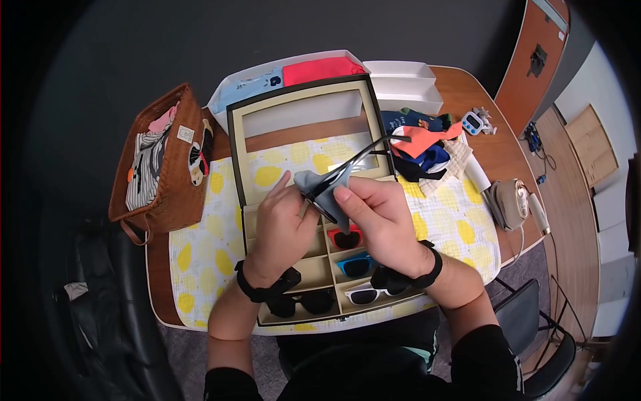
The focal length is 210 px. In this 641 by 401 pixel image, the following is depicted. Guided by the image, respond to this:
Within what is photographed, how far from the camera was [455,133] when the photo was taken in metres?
0.429

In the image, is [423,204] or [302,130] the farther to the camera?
[302,130]

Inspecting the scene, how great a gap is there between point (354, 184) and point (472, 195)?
40.8 centimetres

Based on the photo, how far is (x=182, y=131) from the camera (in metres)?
0.373

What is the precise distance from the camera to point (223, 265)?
412 mm

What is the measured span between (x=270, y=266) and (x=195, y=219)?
348mm

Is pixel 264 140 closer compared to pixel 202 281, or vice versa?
pixel 202 281

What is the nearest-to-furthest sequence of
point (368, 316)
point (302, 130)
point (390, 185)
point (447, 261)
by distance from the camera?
1. point (390, 185)
2. point (447, 261)
3. point (368, 316)
4. point (302, 130)

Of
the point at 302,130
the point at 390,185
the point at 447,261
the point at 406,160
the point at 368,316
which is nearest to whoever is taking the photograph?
the point at 390,185

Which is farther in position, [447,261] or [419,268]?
[447,261]

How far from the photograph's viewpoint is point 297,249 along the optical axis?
0.243 meters

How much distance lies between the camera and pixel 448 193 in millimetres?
441

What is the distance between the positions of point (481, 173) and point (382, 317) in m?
0.421

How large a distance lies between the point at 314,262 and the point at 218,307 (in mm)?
212

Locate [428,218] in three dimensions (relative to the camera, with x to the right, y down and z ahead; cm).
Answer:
(22.4, 2.9, 42.7)

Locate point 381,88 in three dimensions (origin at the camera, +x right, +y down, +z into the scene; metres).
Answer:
(0.153, -0.349, 0.525)

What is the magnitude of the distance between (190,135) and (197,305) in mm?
421

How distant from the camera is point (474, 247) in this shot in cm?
39.9

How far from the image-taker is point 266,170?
48.6cm

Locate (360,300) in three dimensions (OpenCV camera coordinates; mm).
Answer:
(59, 186, 371)

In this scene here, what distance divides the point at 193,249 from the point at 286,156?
13.45 inches

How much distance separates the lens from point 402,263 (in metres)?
0.203

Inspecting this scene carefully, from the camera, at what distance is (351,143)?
0.490 m
